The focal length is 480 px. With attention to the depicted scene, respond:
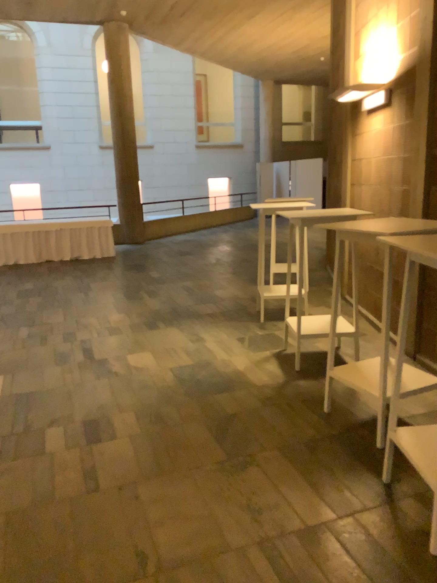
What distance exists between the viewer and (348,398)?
288 centimetres

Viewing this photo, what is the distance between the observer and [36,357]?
409 cm

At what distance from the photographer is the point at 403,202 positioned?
383cm

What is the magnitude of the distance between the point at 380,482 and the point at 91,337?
10.0 feet

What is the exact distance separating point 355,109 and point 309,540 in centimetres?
431

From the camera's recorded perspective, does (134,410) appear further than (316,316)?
No

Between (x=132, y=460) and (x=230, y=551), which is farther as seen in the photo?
(x=132, y=460)

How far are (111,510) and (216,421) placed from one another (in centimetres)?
92

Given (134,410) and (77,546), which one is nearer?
(77,546)

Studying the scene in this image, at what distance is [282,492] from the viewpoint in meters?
2.24

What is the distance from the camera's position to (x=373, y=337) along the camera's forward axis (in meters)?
3.82

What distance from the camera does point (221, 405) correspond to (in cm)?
313

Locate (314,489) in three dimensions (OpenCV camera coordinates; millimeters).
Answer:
(456, 965, 2250)

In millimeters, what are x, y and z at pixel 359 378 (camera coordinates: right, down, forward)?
(834, 546, 2799)

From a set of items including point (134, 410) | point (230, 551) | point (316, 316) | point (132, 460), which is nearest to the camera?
point (230, 551)

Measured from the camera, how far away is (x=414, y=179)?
11.9 feet

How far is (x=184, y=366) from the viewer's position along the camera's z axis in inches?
149

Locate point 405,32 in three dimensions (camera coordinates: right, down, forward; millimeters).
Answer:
(1366, -1842, 3469)

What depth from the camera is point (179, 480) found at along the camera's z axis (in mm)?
2361

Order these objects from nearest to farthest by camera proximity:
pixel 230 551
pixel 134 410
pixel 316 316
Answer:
1. pixel 230 551
2. pixel 134 410
3. pixel 316 316

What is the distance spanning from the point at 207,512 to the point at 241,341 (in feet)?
7.36

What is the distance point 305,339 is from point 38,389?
2.04 meters

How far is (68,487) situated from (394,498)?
1538mm
